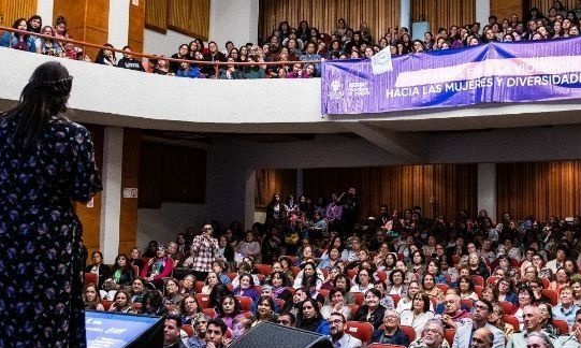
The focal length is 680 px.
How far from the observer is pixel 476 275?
22.1 feet

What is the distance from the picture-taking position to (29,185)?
1928 millimetres

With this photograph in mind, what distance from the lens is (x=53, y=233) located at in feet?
6.36

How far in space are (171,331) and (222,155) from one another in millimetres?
7720

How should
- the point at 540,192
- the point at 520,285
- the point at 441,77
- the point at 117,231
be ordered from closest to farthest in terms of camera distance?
the point at 520,285 < the point at 441,77 < the point at 117,231 < the point at 540,192

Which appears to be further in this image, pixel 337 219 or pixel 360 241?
pixel 337 219

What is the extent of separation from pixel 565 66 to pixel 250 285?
3945 millimetres

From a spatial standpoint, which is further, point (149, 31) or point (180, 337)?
point (149, 31)

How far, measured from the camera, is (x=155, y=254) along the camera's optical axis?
9223 millimetres

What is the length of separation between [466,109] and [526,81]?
0.75m

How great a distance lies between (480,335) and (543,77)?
401 centimetres

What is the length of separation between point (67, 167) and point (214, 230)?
9.31m

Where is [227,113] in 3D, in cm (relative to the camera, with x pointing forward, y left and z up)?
(906, 83, 80)

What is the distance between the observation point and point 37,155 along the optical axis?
1.92 metres

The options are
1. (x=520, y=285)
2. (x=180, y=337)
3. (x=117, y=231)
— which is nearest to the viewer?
(x=180, y=337)

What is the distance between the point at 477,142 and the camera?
9.82m

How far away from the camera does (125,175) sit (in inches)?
389

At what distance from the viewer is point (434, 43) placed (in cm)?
877

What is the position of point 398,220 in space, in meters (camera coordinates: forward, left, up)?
(9.82, -1.59, -0.68)

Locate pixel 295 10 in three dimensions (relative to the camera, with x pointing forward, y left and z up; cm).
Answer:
(1265, -11, 303)

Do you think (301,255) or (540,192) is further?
(540,192)

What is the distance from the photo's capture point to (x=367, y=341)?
4.89 metres

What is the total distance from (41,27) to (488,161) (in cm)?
623
